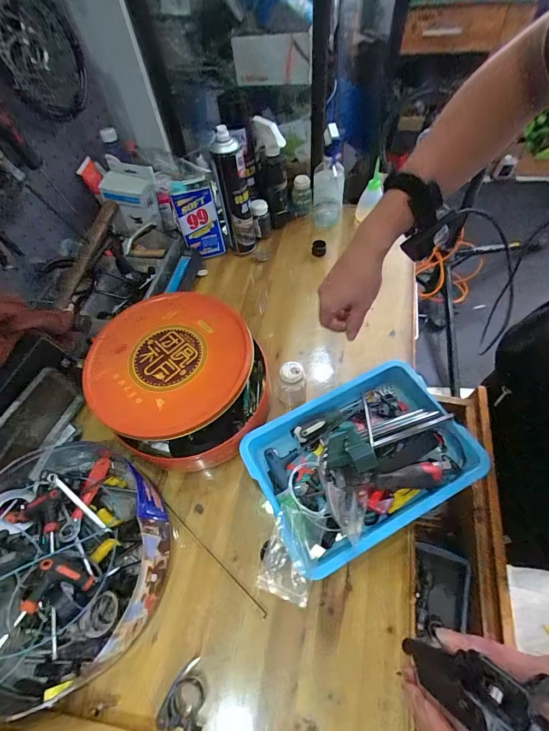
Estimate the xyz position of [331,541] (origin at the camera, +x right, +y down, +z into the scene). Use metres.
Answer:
(0.079, 0.243, 0.471)

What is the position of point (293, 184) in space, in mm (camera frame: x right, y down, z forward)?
(49, -465, 878)

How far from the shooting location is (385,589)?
46.7 cm

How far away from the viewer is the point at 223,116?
103.4cm

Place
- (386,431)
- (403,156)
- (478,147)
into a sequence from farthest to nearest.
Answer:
1. (403,156)
2. (386,431)
3. (478,147)

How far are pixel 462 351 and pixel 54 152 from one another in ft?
5.226

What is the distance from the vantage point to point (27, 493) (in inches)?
21.29

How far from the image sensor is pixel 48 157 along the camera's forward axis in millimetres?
670

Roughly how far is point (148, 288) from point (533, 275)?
7.311 feet

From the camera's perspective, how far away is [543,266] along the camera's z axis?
6.512 feet

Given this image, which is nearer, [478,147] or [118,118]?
[478,147]

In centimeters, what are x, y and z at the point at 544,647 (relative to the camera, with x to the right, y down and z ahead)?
(80.6, 84.2, 101.8)

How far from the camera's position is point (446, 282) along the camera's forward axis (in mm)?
1655

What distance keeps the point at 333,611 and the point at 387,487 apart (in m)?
0.177

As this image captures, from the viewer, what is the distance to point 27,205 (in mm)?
647

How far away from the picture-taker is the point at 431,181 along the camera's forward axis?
0.392 m

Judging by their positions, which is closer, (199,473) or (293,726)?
(293,726)

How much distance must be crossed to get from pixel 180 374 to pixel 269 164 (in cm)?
57.4

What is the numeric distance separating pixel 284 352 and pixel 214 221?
356 millimetres

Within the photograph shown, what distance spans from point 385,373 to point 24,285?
0.711 metres

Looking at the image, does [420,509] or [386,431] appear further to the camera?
[386,431]

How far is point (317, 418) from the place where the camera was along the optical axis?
573mm

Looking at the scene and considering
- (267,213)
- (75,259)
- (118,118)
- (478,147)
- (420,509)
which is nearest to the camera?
(478,147)
